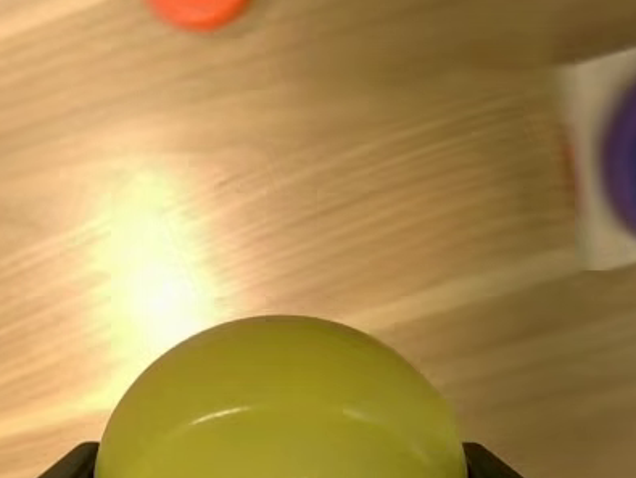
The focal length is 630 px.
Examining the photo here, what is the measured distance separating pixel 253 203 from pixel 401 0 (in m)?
0.098

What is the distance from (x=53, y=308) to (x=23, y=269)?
2.2 centimetres

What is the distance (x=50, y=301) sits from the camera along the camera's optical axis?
0.271 meters

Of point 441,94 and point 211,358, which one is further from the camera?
point 441,94

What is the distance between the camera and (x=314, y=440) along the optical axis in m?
0.067

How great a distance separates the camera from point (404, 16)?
0.821 feet

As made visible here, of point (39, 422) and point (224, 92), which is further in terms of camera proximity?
point (39, 422)

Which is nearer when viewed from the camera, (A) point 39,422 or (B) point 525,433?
(A) point 39,422

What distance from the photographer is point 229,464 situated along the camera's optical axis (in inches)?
2.66

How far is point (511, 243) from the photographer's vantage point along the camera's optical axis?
0.280m

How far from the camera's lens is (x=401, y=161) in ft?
0.872

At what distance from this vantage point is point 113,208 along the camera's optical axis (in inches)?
10.29

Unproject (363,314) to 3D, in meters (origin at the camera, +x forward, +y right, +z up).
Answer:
(0.284, 0.020, -0.034)

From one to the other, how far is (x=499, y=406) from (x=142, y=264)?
7.05 inches

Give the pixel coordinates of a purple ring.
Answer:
(623, 158)

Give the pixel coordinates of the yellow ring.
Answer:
(284, 385)

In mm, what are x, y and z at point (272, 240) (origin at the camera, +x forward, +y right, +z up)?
(271, -20, -1)

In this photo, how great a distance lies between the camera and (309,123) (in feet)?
0.848

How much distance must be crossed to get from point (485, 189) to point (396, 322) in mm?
70
